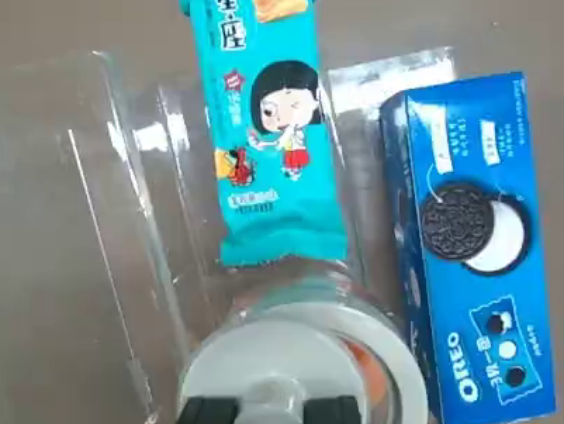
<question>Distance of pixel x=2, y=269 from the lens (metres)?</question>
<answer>0.345 m</answer>
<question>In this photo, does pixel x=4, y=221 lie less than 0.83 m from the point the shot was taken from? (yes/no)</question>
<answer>Yes</answer>
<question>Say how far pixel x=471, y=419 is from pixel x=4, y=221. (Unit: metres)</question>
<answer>0.297 m</answer>
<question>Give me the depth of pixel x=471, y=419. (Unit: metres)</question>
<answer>0.269 m</answer>
